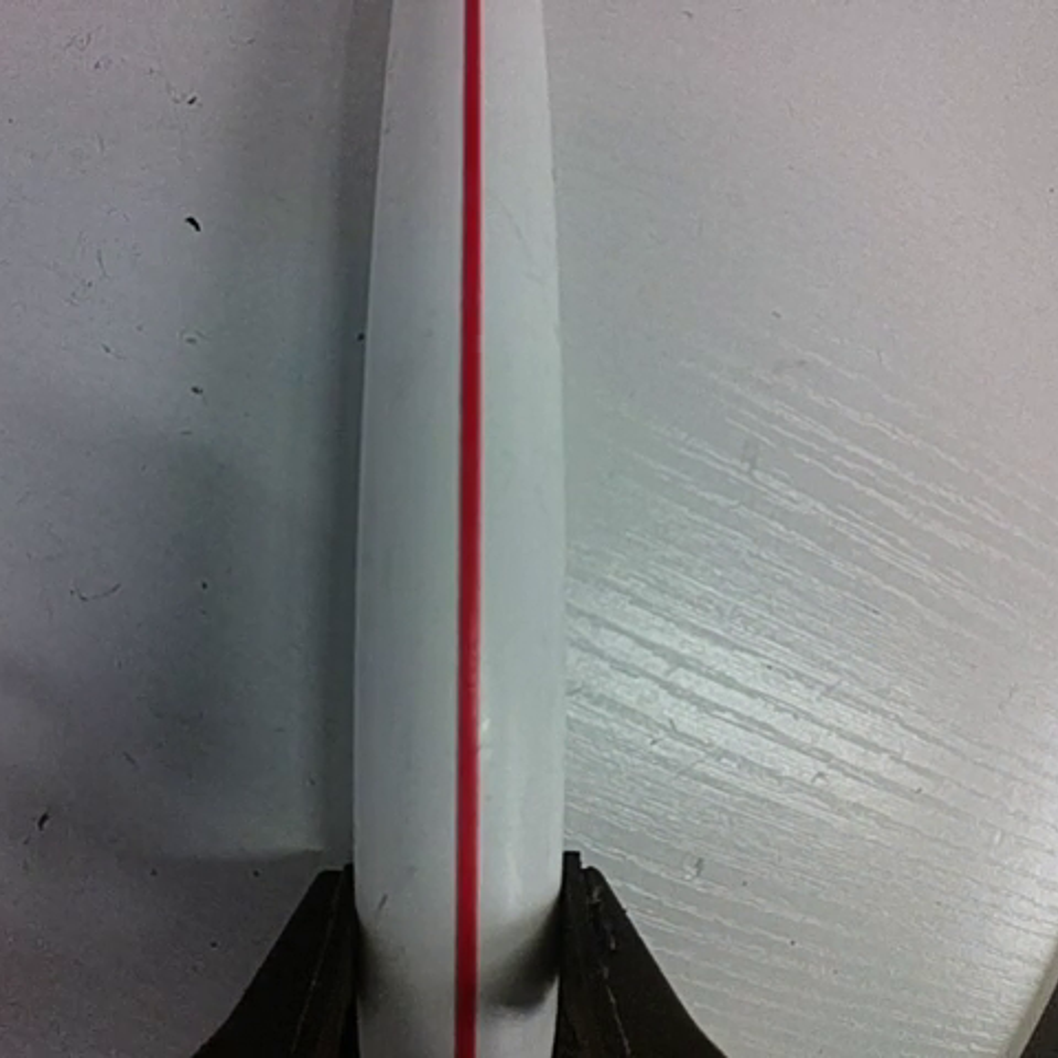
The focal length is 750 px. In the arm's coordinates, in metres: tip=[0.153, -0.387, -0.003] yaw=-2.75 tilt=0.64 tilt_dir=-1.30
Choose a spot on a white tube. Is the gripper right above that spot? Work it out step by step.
White tube: at (424, 825)
Going straight down, the gripper lands at: (467, 890)
Gap right in the image: about -0.007 m
Gap up in the image: about 0.016 m
Image right, in the arm's axes = (cos(yaw), sin(yaw)) = (cos(-2.75), sin(-2.75)) = (-0.924, -0.382)
Image up, in the arm's axes = (-sin(yaw), cos(yaw)) = (0.382, -0.924)
Move = gap right * image right + gap up * image up = -0.007 * (-0.924, -0.382) + 0.016 * (0.382, -0.924) = (0.013, -0.012) m
New position = tip + move = (0.153, -0.387) + (0.013, -0.012) = (0.166, -0.399) m
Distance to move = sqrt(0.013^2 + (-0.012)^2) = 0.018 m
Lined up (within 0.02 m)? 0.018 < 0.02, so yes
